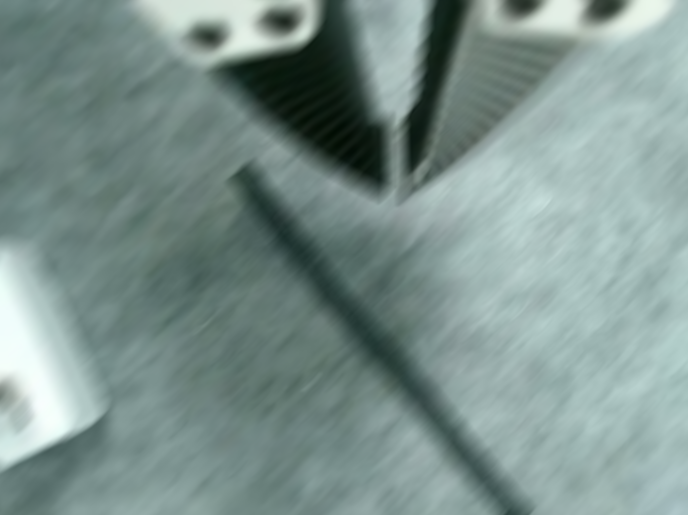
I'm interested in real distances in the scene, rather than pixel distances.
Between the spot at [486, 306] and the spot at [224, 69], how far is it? Approximately 8.9 cm.
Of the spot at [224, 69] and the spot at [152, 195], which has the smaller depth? The spot at [224, 69].
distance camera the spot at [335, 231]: Approximately 13.6 cm.
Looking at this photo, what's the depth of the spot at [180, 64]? Approximately 14.4 cm.
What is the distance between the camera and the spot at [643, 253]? Approximately 14.3 cm.
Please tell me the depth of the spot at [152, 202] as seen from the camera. Approximately 13.3 cm.
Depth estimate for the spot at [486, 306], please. Approximately 13.4 cm.
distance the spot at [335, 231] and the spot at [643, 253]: Approximately 9.0 cm.
